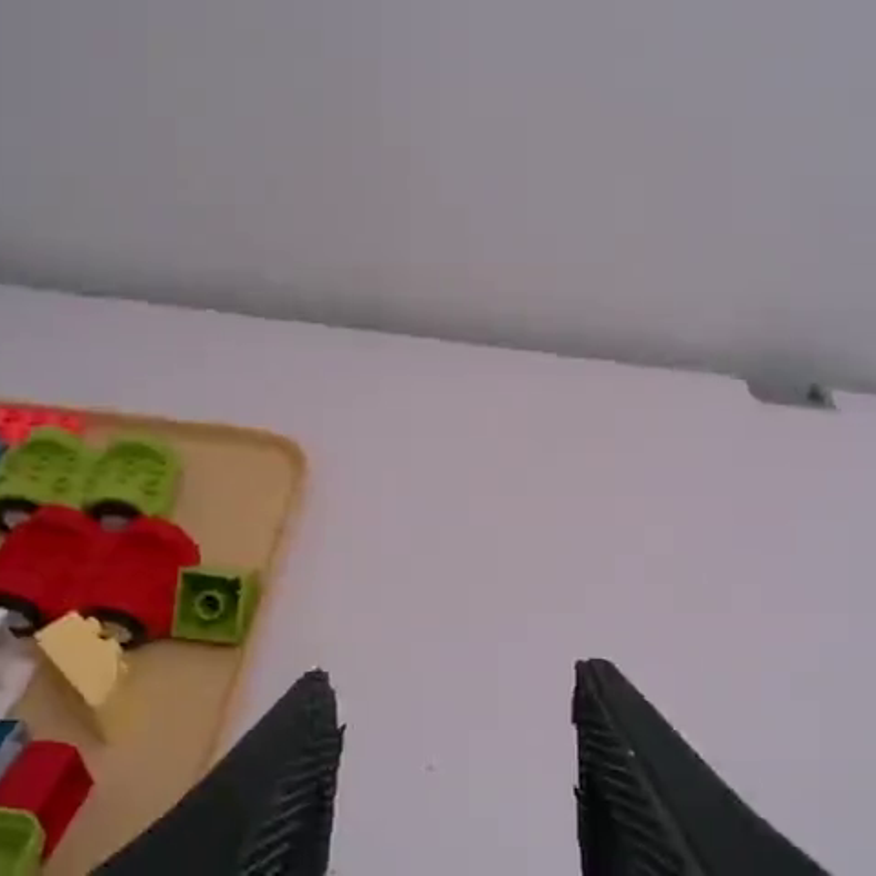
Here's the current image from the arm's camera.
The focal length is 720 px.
Question: Checking: how far is the pale yellow sloped block from my camera right now? (in cm) Roughly is fine. Number only.
Answer: 30

Question: What's the overall length of the pale yellow sloped block? (in cm) Roughly is fine. Number only.
Answer: 5

